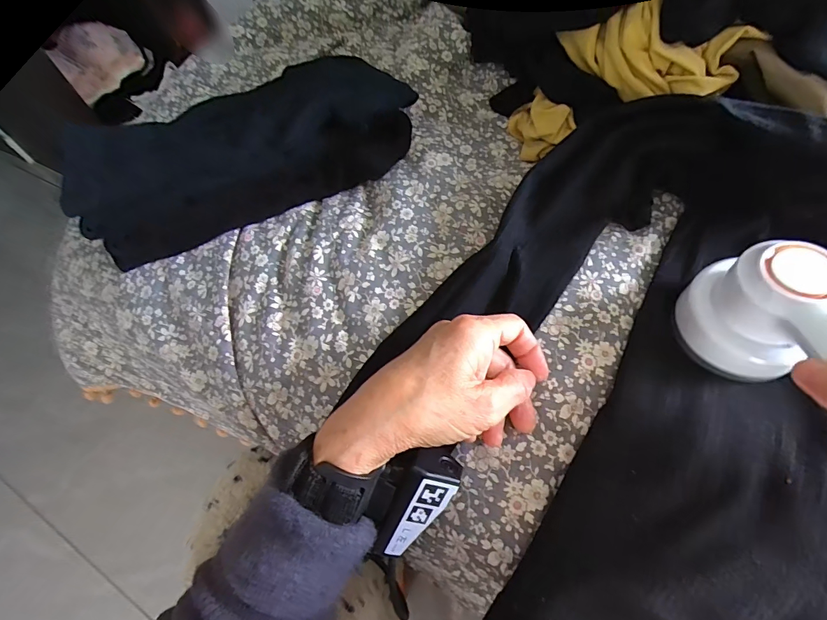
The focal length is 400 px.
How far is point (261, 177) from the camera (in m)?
0.323
